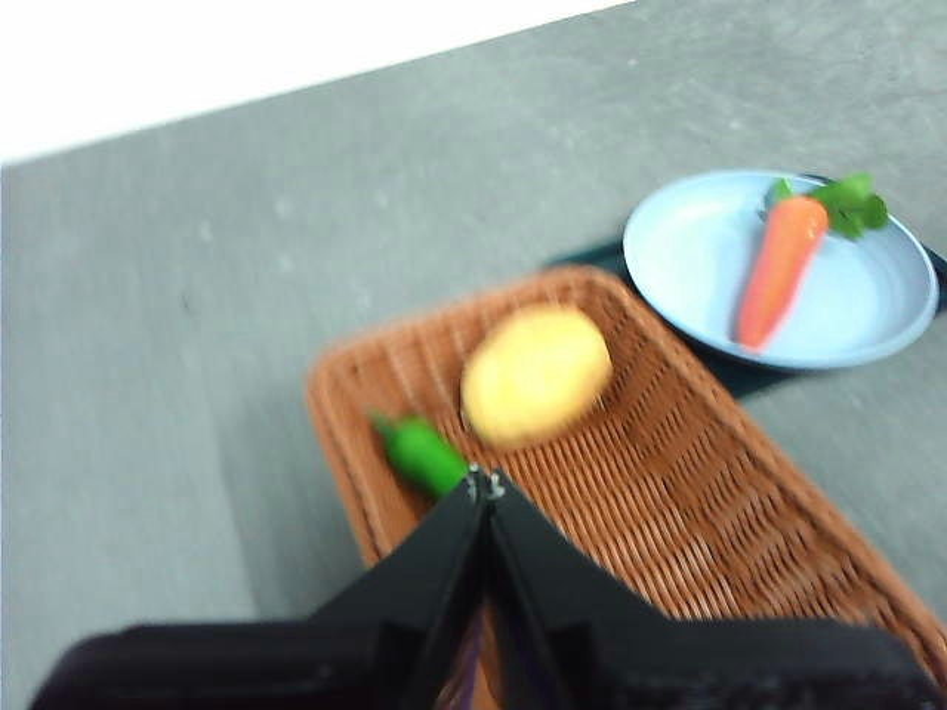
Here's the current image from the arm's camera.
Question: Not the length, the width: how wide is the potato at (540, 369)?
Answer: 8.9cm

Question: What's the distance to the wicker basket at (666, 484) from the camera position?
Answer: 36.8cm

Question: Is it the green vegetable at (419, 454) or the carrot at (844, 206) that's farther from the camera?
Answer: the carrot

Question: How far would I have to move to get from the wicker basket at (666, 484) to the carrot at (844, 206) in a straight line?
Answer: 26.4cm

